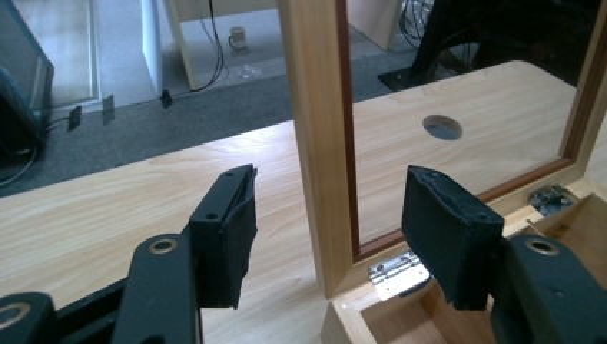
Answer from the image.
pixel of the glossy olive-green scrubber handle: Not in this picture
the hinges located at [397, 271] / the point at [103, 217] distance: 0.3 m
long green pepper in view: Nope
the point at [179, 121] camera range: 1.4 m
